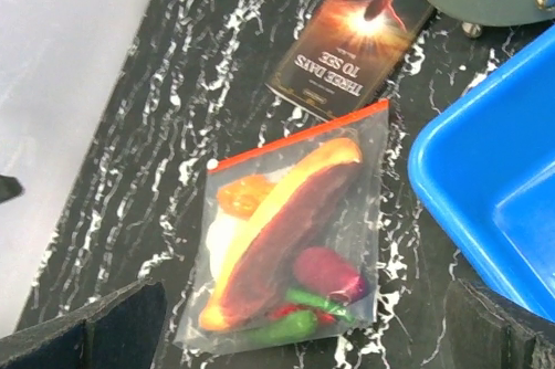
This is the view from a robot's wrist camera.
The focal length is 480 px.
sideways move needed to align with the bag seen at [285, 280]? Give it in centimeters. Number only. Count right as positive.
-3.2
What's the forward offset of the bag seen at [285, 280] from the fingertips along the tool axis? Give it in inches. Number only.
7.3
